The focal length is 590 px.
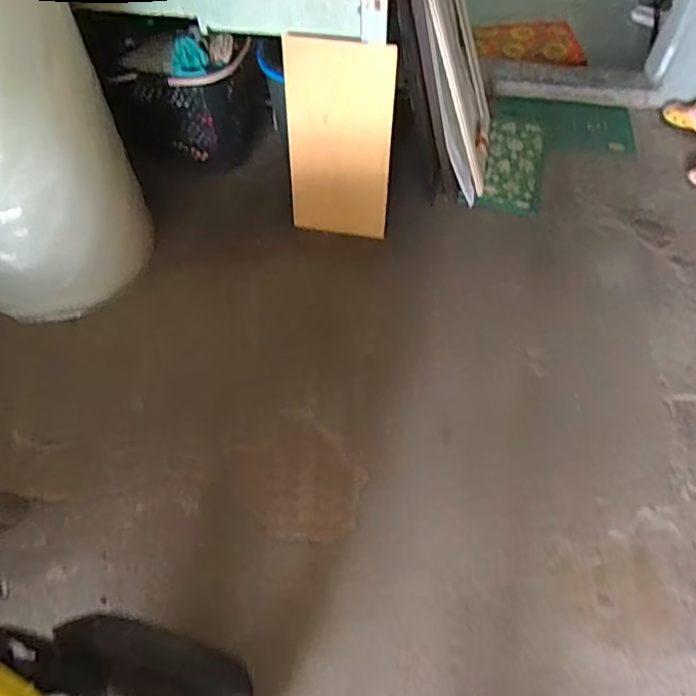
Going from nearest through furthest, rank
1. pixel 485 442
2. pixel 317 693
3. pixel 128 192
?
pixel 317 693
pixel 485 442
pixel 128 192

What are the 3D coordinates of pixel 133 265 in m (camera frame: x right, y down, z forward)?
(-0.674, -0.259, 1.842)

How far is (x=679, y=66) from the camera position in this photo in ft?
7.354

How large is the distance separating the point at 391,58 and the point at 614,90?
45.80 inches

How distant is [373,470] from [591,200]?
1.256 m

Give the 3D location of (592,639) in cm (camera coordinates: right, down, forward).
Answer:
(53.5, 63.8, 128.4)

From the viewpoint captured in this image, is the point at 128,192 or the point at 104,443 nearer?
the point at 104,443

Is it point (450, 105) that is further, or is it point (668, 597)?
point (450, 105)

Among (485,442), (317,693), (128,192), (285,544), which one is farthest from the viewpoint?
(128,192)

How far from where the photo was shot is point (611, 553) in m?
1.381

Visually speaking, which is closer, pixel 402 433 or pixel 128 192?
pixel 402 433

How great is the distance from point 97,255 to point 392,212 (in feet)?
3.071

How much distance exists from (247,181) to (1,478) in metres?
1.196

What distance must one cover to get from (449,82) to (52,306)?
1.339 metres

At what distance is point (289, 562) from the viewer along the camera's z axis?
137.9 centimetres

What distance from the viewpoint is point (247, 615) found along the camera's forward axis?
1.327 metres

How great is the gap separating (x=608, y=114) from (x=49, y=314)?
213.6 centimetres

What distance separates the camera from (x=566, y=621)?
1.302 meters

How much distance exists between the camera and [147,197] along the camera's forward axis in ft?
6.637

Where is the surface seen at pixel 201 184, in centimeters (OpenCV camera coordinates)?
(-51.3, -57.0, 204.7)

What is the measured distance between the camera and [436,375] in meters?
1.631

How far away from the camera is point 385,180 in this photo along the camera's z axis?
1769 millimetres

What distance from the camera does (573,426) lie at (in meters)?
1.549
